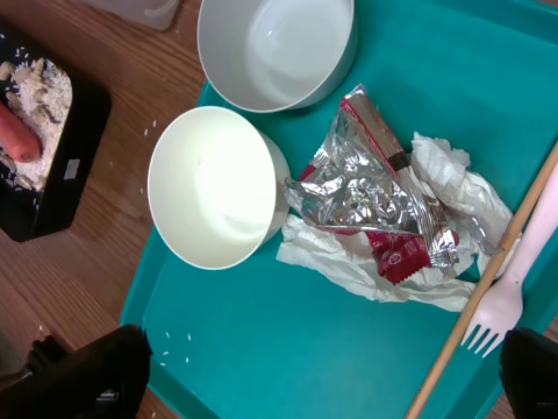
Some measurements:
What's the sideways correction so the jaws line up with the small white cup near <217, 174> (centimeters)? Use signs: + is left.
9.1

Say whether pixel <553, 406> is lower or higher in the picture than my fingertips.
lower

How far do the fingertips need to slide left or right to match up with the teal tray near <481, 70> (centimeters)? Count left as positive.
-10.1

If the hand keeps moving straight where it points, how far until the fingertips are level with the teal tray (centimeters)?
18.8

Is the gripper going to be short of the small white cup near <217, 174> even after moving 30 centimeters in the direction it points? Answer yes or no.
no

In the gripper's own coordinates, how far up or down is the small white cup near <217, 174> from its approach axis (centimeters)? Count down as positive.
3.4

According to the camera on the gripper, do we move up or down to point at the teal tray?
up

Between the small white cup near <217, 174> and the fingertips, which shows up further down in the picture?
the fingertips

